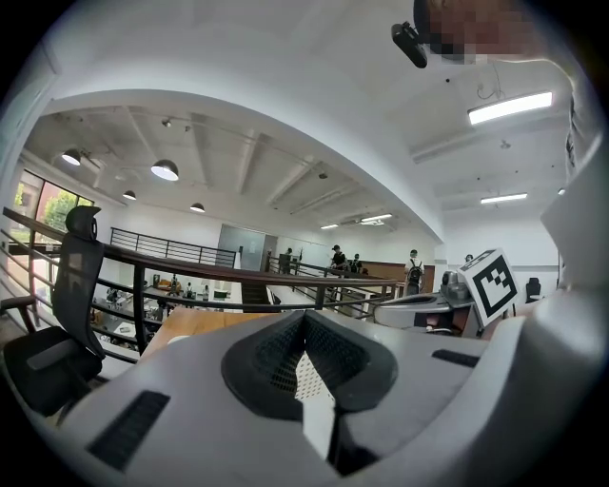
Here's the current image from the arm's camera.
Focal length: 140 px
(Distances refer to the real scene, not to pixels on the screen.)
The distance separating the spot at [231, 198] and the spot at [242, 217] is roughly 0.95m.
The spot at [209, 146] and the spot at [409, 171] sit about 4.79m from each other.
The spot at [200, 190] sits 5.07m from the camera.
